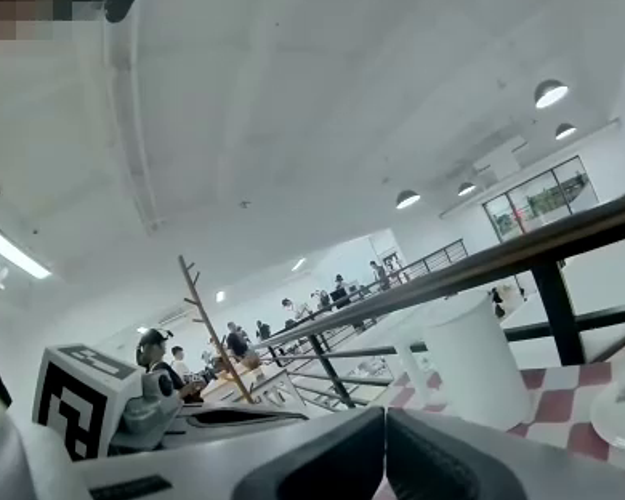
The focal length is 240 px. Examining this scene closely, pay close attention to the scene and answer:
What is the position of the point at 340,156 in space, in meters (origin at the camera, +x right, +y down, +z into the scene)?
(0.453, -1.718, 4.431)

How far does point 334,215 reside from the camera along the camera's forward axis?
5.330m

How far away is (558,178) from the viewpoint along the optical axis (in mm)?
3843

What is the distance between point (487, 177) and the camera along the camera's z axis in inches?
193.79

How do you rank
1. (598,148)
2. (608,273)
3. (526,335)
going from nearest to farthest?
(526,335)
(608,273)
(598,148)

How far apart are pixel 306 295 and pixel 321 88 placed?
3.896 metres

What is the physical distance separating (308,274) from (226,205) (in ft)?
7.176

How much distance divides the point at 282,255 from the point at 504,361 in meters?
4.958

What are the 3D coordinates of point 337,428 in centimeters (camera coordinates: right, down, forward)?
(0.6, 6.9, 8.0)

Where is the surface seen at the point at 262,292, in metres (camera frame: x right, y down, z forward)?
(-1.108, 0.893, 5.378)

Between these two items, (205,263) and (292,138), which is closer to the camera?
(292,138)

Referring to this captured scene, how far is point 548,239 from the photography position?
33.1cm

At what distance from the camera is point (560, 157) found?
3758mm

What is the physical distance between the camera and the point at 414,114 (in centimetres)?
371.0

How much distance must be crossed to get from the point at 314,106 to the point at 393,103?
3.990ft

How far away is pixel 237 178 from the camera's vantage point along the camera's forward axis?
4.137 m

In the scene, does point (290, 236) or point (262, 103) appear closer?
point (262, 103)

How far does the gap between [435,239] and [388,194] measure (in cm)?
153.0

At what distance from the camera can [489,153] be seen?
4.666 m

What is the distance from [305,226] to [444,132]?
338.1 cm

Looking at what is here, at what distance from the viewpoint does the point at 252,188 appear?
448.8cm

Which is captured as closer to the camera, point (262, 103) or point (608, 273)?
point (608, 273)

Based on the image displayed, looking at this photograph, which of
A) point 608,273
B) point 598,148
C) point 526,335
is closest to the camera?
point 526,335
